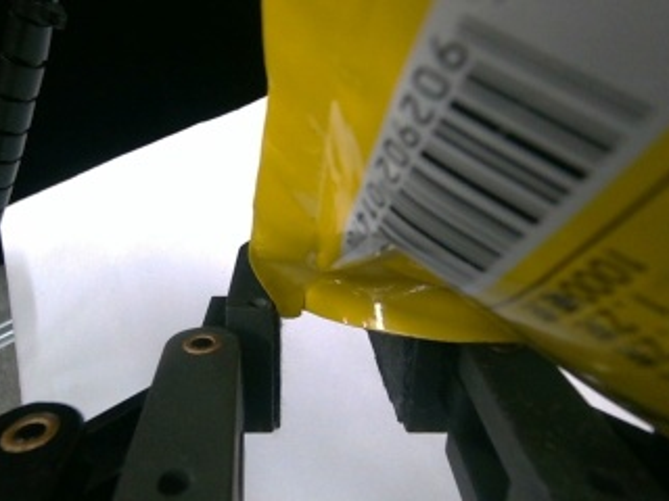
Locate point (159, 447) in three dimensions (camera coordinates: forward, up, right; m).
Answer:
(0.052, -0.023, -0.021)

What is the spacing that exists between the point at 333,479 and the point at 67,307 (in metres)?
0.191

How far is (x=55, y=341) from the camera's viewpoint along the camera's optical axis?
0.249 metres

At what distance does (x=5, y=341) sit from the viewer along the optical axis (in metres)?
1.084

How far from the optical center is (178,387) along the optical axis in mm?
61

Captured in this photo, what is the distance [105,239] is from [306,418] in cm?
19.5

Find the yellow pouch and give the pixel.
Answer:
(475, 157)

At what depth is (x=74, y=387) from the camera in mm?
228

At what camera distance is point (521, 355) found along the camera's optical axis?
0.072 meters

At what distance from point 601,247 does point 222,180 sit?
0.310 m

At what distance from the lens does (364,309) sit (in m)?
0.072

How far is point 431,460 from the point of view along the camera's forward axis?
0.190 m

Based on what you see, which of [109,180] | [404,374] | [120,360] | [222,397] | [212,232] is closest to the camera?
[222,397]

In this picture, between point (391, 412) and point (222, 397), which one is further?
point (391, 412)

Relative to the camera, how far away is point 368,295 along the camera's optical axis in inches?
2.84

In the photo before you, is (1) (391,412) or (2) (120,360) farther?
(2) (120,360)

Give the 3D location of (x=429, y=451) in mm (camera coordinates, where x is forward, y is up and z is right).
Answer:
(192, -84, 39)

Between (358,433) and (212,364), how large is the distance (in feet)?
0.493
